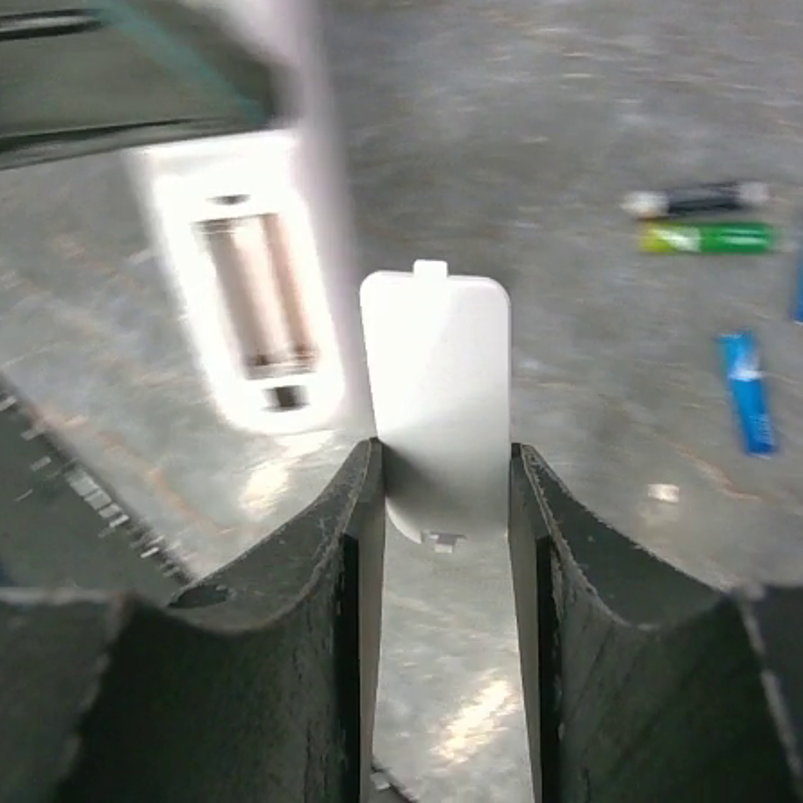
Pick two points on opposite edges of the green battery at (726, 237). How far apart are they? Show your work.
Physical span ≈ 4.3 cm
Opposite edges: (641, 237), (773, 237)
Span in the image = 773 - 641 = 132 px
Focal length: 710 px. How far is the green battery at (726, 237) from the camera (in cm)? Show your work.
Distance from the camera = focal length · physical span / span in the image = 710 · 4.3 / 132 = 23.1 cm
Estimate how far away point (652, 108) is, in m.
0.25
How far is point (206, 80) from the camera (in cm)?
13.8
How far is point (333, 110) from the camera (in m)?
0.27
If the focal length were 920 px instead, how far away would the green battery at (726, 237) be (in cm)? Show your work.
Distance from the camera = focal length · physical span / span in the image = 920 · 4.3 / 132 = 30.0 cm
